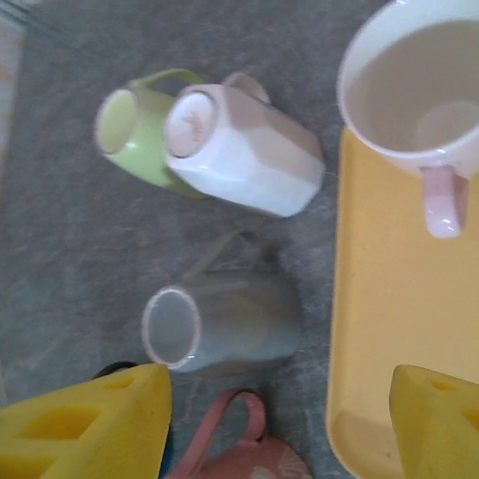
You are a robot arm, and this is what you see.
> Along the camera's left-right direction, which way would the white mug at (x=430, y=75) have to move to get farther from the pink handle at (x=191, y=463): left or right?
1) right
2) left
1
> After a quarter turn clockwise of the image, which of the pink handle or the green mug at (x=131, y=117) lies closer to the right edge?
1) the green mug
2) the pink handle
1
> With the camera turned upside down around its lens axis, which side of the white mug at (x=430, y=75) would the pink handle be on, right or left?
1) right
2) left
1
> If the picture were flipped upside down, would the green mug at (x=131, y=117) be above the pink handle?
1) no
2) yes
1
